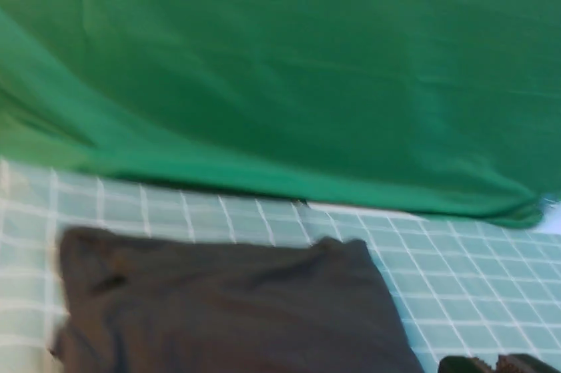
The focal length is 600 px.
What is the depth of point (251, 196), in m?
0.75
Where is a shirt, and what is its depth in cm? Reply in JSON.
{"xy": [228, 340], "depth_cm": 50.8}
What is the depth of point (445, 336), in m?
0.67
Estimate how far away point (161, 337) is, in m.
0.49
